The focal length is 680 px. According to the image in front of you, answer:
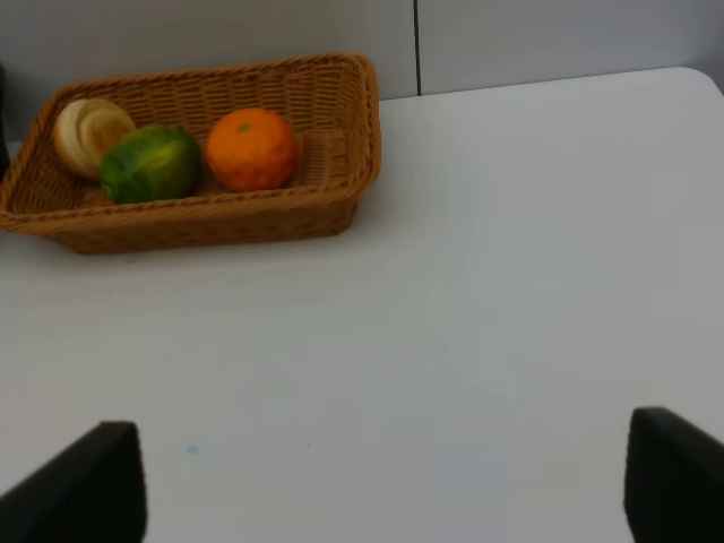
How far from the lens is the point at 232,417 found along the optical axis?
17.12 inches

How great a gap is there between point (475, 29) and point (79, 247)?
1.251 feet

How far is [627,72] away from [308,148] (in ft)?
1.018

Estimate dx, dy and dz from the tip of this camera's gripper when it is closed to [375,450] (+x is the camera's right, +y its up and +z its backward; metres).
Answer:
(0.004, -0.073, -0.289)

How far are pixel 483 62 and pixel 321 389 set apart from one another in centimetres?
35.8

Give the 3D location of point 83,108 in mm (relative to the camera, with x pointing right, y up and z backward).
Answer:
(-222, 135, -551)

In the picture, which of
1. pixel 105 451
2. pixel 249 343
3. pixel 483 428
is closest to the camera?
pixel 105 451

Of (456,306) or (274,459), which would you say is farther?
(456,306)

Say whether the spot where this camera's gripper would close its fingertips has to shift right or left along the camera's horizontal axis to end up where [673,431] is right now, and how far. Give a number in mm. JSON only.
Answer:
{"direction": "right", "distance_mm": 43}

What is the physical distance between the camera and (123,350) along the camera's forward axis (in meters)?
0.483

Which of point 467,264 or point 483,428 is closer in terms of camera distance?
point 483,428

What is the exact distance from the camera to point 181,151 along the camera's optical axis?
21.09 inches

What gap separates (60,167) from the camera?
22.56 inches

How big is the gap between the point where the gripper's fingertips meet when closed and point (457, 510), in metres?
0.281

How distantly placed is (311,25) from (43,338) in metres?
0.337

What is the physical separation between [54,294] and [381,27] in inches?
13.79

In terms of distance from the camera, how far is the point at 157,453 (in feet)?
1.392

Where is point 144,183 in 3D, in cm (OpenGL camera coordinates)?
(-16.4, 7.0, -52.0)

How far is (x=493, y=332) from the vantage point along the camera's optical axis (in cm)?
45.9

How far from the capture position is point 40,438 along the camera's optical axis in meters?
0.440

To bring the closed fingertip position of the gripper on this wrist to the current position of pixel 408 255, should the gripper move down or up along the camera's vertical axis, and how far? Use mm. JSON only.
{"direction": "up", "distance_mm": 47}

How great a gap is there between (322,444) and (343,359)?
63mm

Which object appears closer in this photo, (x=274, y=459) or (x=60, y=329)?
(x=274, y=459)

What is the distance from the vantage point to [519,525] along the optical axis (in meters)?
0.369

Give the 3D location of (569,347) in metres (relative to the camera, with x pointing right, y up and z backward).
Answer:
(0.135, -0.046, -0.443)

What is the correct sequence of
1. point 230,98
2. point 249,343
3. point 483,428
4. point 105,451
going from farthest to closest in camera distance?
point 230,98 > point 249,343 > point 483,428 > point 105,451

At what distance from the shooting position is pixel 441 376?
0.439m
